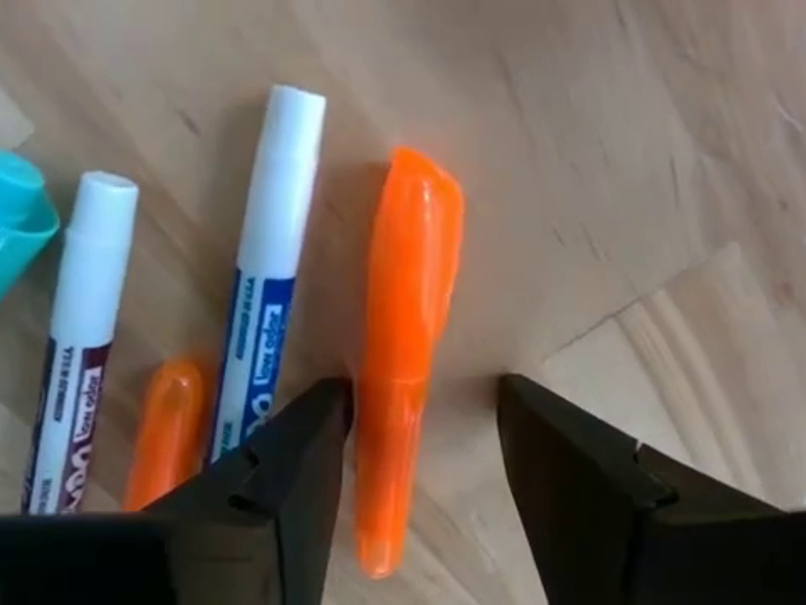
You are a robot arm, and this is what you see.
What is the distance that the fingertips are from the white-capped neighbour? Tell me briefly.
My estimate: 4.5 cm.
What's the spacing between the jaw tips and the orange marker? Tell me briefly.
The orange marker is 2.3 cm away.
